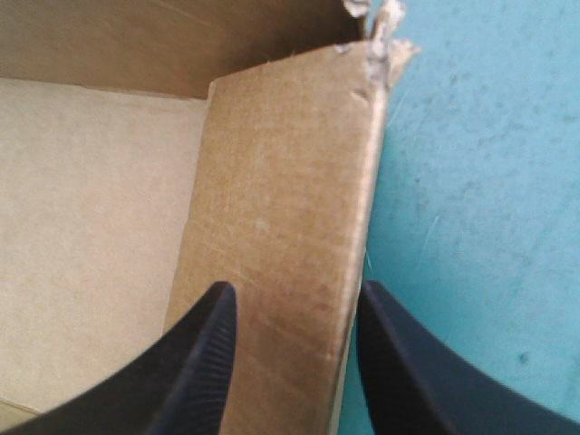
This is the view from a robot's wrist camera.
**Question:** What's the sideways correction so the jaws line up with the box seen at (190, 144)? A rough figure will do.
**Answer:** The TCP must translate sideways to align with the box seen at (190, 144), by 2 inches to the left.

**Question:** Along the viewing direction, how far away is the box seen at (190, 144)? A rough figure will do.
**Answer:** From the look of it, the box seen at (190, 144) is 9 inches from the camera.

